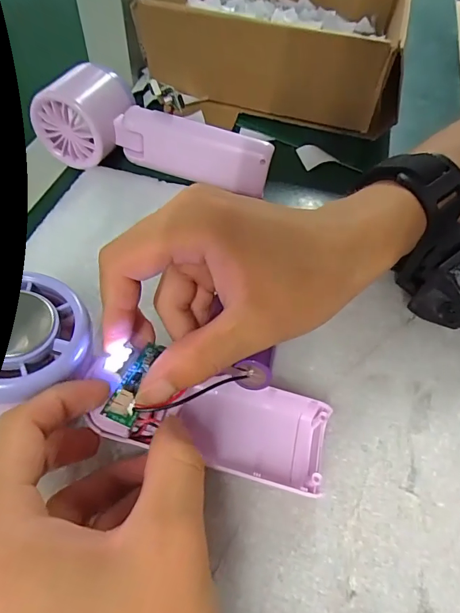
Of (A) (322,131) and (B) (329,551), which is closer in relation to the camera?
(B) (329,551)

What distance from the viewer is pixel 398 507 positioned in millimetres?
181

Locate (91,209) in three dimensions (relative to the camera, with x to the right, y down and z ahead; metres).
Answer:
(-0.093, -0.066, 0.279)

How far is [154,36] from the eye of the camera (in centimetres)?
33.6

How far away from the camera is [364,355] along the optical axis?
0.227m

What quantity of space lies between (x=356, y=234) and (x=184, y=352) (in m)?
0.094

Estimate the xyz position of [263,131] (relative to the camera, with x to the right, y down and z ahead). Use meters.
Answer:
(0.028, -0.148, 0.351)

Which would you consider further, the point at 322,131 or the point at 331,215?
the point at 322,131

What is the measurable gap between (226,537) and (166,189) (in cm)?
22.1

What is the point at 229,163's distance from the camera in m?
0.282

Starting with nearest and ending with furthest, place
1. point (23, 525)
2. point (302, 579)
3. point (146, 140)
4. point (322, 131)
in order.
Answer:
point (23, 525) < point (302, 579) < point (146, 140) < point (322, 131)

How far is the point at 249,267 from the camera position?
0.158 meters

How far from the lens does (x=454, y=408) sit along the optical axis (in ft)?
0.680

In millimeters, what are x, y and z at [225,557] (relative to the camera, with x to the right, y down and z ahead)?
(-2, 102, 169)

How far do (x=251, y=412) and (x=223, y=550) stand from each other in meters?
0.057

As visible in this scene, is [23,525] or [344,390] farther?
[344,390]

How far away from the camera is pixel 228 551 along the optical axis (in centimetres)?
17.0

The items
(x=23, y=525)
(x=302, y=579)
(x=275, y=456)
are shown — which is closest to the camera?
(x=23, y=525)

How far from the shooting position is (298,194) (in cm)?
31.6

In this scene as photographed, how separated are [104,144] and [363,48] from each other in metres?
0.200

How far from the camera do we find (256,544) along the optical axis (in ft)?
0.564

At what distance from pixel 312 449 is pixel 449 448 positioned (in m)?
0.065

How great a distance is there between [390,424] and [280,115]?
276 millimetres
